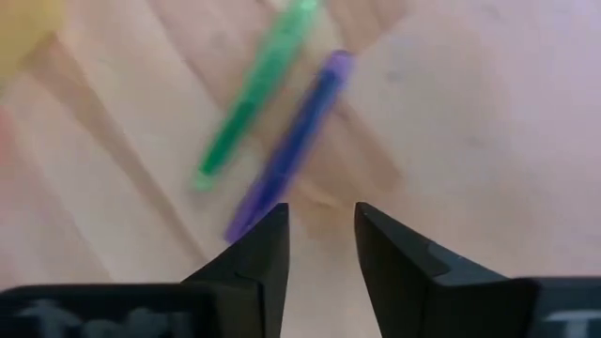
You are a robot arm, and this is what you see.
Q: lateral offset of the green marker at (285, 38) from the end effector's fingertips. 1.6 centimeters to the left, approximately.
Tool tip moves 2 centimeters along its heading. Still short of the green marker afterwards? yep
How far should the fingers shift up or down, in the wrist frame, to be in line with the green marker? Move 6.1 centimeters up.
